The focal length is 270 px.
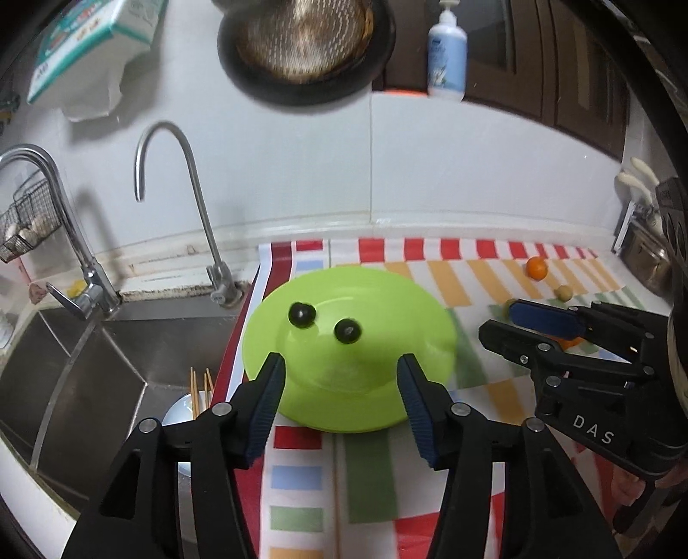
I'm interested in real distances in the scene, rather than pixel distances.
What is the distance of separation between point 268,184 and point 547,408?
40.1 centimetres

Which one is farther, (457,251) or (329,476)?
(457,251)

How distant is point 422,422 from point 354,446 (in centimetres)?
14.0

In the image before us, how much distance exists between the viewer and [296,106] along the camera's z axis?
28.8 cm

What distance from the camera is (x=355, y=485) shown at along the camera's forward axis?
164 millimetres

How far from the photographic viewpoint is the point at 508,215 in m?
0.408

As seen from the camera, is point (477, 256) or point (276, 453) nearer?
point (276, 453)

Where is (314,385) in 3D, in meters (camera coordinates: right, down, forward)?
(-0.024, 0.086, 0.234)

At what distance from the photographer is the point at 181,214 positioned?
1.219 ft

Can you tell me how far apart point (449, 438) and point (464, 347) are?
8.71 inches

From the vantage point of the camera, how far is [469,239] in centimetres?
41.6

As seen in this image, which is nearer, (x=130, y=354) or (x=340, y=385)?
(x=340, y=385)

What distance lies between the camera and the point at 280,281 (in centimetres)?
37.3

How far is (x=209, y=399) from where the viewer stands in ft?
1.221

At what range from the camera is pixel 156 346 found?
37.8 centimetres

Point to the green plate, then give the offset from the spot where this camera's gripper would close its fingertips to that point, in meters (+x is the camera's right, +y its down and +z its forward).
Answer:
[386,404], offset (0.039, 0.061, 0.078)

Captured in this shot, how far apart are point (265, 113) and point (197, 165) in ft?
0.428

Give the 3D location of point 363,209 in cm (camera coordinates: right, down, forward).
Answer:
(3.6, -12.9, 39.7)
